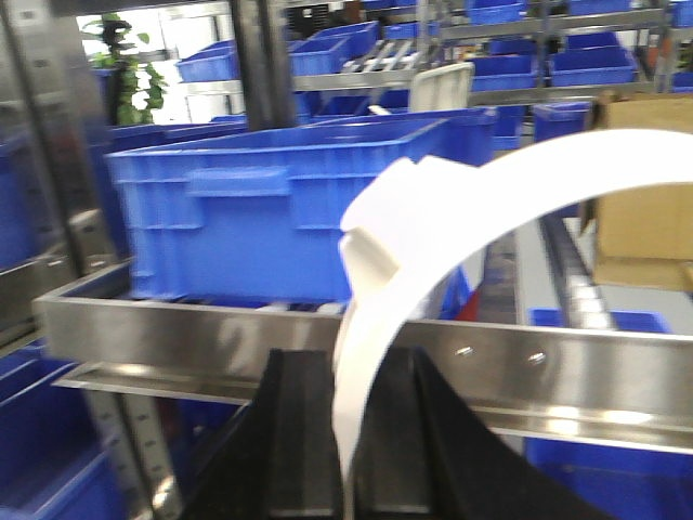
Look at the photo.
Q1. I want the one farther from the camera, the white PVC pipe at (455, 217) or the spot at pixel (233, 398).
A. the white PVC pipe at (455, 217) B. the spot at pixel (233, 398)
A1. B

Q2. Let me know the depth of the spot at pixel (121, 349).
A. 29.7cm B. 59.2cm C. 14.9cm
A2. B

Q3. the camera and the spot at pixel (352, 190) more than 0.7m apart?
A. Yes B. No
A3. B

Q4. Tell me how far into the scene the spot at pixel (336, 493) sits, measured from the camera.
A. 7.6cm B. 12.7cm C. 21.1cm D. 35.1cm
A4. A

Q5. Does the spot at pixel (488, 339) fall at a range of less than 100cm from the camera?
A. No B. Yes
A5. B

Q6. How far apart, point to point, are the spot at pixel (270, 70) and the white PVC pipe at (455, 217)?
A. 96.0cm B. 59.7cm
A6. A

